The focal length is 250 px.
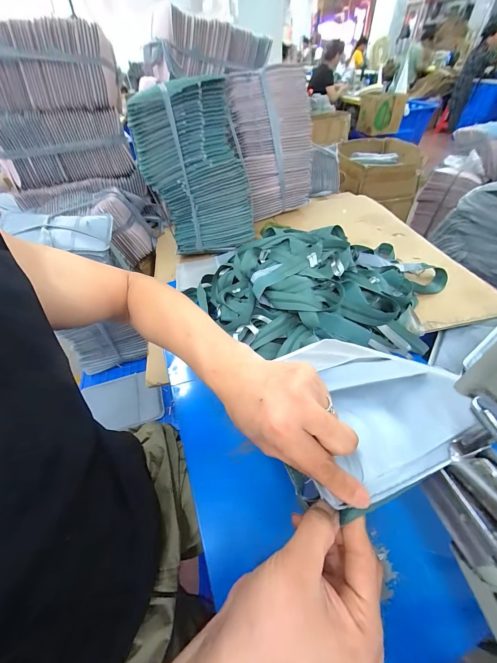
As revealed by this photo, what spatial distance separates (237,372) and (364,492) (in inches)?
5.67

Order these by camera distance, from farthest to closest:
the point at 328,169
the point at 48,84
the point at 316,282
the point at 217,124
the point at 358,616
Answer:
the point at 328,169
the point at 48,84
the point at 217,124
the point at 316,282
the point at 358,616

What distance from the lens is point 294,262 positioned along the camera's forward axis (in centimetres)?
64.8

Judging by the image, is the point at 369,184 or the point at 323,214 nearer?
the point at 323,214

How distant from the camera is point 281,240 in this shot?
687 mm

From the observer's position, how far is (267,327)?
1.953ft

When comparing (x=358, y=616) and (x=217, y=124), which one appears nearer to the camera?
(x=358, y=616)

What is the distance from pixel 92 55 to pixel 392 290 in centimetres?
120.0

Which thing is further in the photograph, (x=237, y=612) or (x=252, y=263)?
(x=252, y=263)

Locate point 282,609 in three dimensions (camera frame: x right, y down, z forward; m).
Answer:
(0.021, 0.171, 0.153)

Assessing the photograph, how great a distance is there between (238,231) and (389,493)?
891 mm

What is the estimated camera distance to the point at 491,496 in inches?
7.20

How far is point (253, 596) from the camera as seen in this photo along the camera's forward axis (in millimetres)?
166

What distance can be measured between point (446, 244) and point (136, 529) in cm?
176.2

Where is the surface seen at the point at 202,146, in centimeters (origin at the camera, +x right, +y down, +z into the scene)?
(-13.8, -56.1, 75.7)

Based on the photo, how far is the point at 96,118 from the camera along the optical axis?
934 millimetres

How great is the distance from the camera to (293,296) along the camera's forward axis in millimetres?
575

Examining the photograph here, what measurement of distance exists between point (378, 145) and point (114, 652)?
7.219 feet

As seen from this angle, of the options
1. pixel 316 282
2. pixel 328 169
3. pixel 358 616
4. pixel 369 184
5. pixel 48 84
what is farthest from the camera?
pixel 369 184

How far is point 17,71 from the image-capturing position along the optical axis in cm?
81.2

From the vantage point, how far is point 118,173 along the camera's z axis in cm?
105.7

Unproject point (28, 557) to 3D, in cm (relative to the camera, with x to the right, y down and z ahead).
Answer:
(-15.7, 16.2, 17.9)

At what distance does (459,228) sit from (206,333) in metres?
1.647
